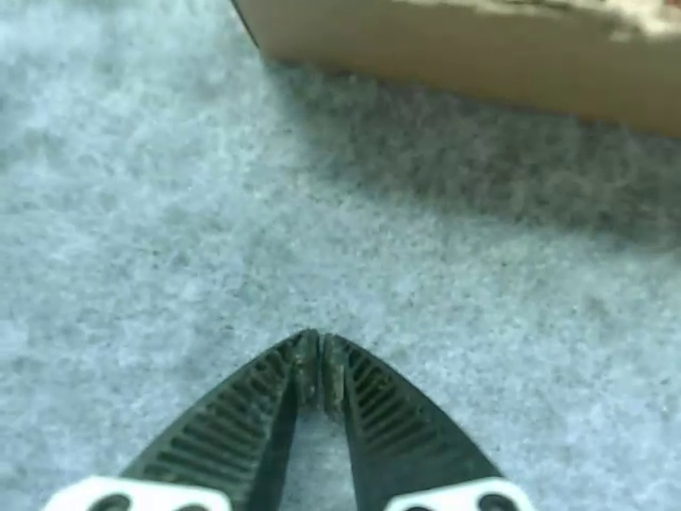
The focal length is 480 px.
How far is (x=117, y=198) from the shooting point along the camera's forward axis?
119 mm

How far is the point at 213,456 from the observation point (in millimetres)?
84

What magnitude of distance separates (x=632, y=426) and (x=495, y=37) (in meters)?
0.10

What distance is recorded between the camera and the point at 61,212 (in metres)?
0.12

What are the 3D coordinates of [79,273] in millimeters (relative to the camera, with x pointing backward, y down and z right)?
(-120, 4, -68)

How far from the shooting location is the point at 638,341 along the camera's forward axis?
0.391 ft

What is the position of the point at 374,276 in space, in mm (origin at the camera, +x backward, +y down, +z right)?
(-119, 5, 5)

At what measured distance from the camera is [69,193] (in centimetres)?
11.9

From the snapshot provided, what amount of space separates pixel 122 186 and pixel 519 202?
98 millimetres

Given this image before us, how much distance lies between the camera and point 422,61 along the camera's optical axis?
0.10m

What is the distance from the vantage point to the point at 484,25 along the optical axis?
0.241ft

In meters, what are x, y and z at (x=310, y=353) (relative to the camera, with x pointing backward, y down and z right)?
(-0.111, 0.023, -0.010)

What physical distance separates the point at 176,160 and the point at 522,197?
8.6cm

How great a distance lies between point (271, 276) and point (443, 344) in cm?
4.6

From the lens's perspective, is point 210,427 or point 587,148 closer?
point 210,427

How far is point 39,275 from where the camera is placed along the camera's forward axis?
12.0cm

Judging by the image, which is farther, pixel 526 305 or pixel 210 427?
pixel 526 305

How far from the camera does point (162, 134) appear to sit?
11.8 centimetres

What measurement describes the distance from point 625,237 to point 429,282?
49mm

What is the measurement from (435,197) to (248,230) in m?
0.05

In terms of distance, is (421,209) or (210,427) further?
(421,209)
